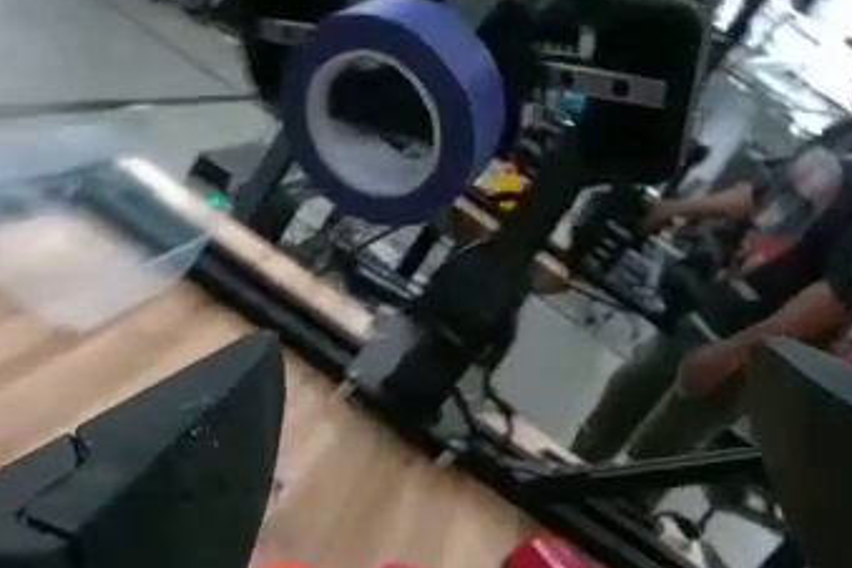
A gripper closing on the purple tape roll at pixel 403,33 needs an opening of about 6.5 cm.
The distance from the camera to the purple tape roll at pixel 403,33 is 21.4 cm.
